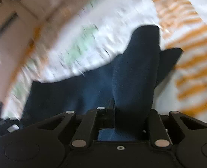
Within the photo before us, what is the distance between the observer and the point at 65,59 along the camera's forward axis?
66.4cm

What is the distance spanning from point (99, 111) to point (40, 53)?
1.15m

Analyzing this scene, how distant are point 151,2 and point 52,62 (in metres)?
0.66

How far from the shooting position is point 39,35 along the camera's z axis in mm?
1390

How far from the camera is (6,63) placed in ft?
3.68

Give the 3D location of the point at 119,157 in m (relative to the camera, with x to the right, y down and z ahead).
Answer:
(0.006, 0.030, 0.052)

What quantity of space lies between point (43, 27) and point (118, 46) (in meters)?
1.40

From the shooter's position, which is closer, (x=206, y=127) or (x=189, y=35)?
(x=206, y=127)

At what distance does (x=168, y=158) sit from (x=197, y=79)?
167mm

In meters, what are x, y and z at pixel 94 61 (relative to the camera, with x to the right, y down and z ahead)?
(-0.028, -0.072, 0.440)

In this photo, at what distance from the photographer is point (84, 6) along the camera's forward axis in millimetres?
974

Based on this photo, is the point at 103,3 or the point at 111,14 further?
the point at 103,3

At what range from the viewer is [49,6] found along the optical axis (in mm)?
1344

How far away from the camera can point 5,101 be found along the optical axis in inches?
38.35

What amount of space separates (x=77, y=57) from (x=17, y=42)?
1106 millimetres

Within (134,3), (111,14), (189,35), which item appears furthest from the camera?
(111,14)

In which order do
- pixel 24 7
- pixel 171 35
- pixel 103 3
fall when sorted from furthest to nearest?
pixel 24 7 > pixel 103 3 > pixel 171 35

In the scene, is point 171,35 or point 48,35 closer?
point 171,35

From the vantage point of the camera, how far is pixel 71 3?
124.9cm

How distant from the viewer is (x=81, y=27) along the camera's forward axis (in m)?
0.74

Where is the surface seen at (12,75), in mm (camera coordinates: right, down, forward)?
(-881, -60, 1147)

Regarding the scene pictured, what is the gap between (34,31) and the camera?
4.712 feet

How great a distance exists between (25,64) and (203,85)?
4.252 ft
